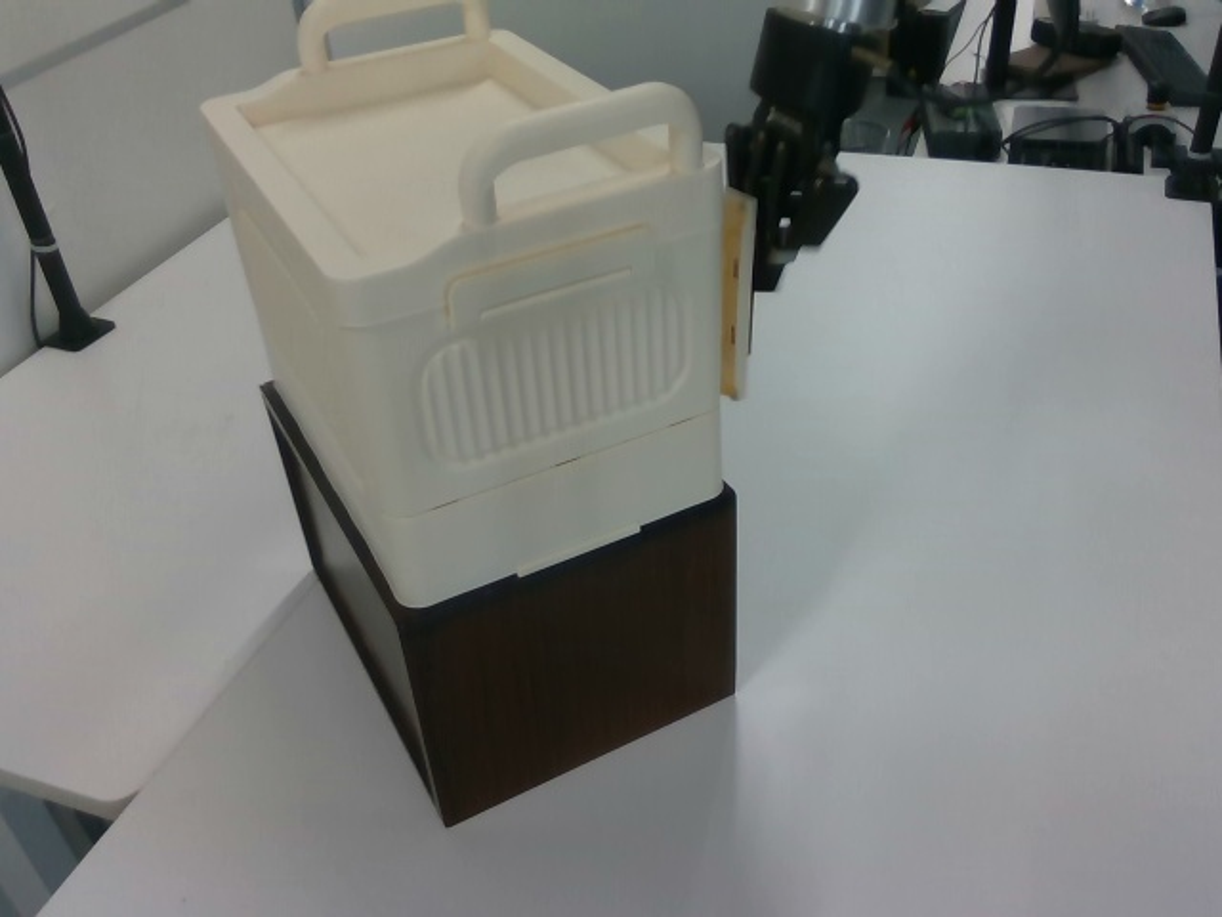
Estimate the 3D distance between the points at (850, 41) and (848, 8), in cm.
6.2
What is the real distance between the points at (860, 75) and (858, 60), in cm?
1.0
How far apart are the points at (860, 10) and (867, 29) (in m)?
0.026
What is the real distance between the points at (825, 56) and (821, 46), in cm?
0.6
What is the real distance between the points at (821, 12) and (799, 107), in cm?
5.8
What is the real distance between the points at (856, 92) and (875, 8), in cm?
5.2
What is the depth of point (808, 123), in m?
0.737
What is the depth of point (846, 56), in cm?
72.3
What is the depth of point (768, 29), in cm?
72.9
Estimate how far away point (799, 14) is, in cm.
71.4
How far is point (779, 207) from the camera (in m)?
0.767
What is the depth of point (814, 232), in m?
0.766
